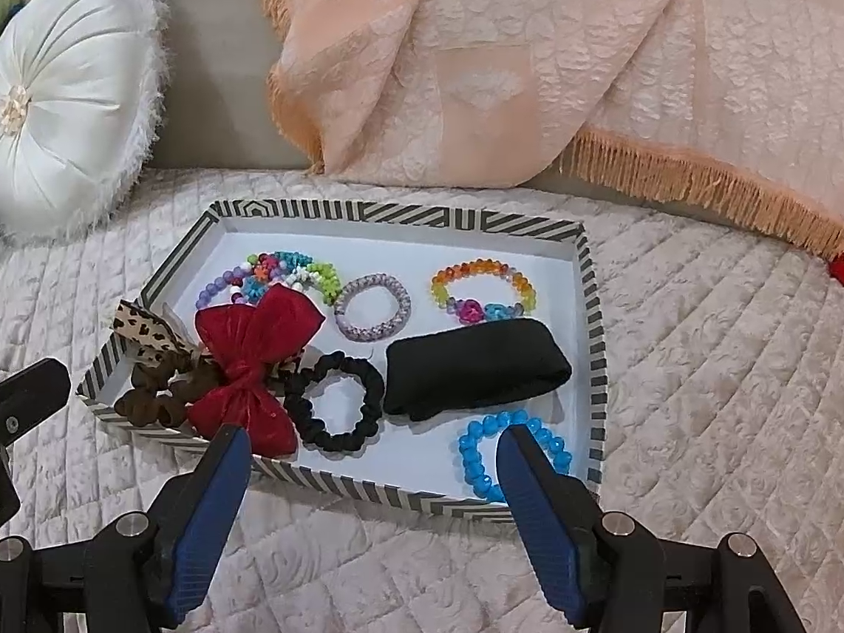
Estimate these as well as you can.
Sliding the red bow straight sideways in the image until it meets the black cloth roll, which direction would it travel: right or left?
Right

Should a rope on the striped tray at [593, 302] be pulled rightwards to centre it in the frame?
No

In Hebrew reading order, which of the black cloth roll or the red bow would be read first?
The black cloth roll

